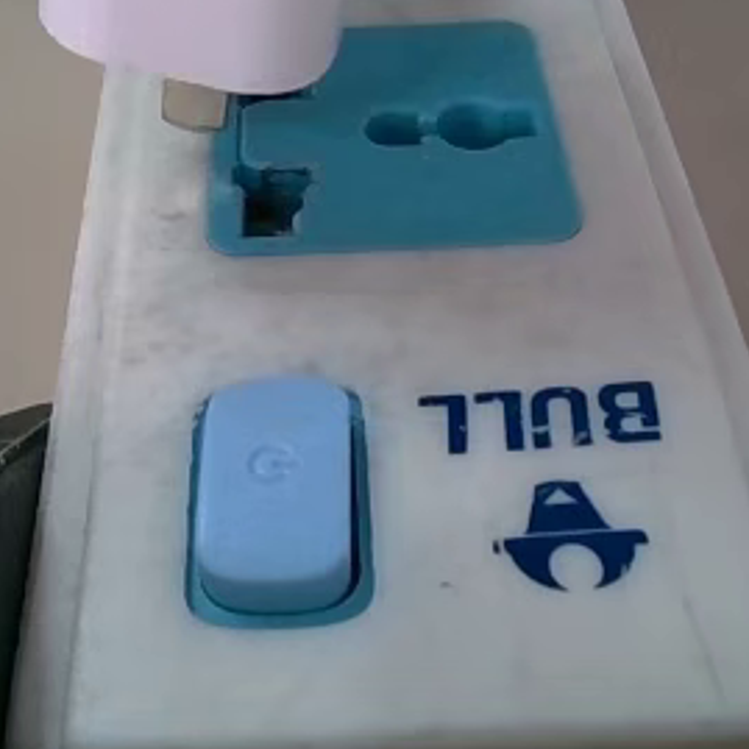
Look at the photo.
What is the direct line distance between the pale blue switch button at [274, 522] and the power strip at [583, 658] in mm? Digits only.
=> 21
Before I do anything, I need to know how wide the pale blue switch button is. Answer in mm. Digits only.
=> 10
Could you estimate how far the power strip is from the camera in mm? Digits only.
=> 68
